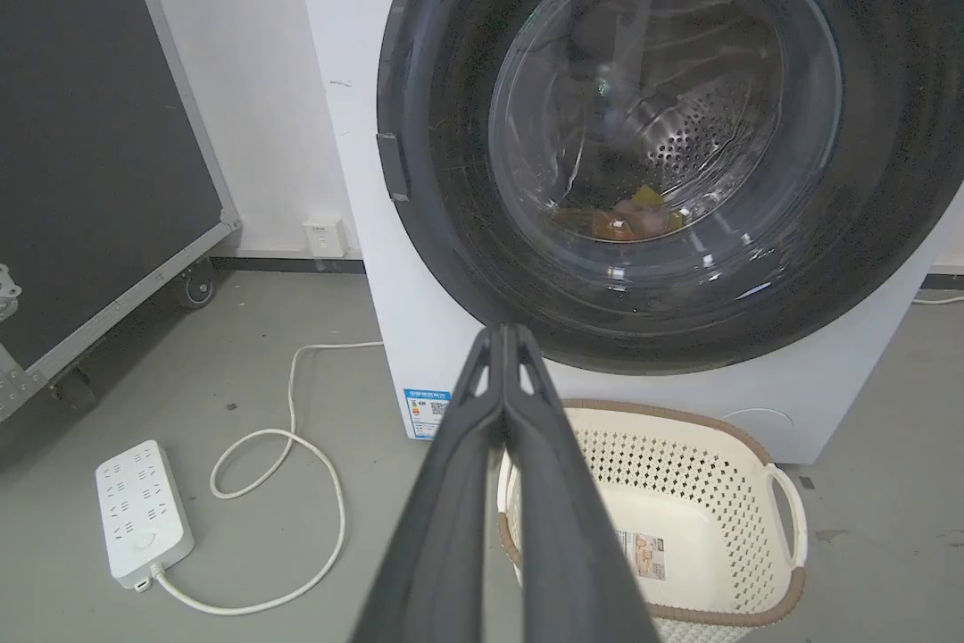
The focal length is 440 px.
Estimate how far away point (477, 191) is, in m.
0.43
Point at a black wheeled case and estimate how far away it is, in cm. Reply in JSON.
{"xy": [74, 196], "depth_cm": 71.5}
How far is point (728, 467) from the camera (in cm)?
54.5
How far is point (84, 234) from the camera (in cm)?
73.7
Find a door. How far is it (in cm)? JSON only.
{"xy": [450, 232], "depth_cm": 43.8}
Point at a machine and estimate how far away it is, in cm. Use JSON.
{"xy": [442, 356], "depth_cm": 57.5}
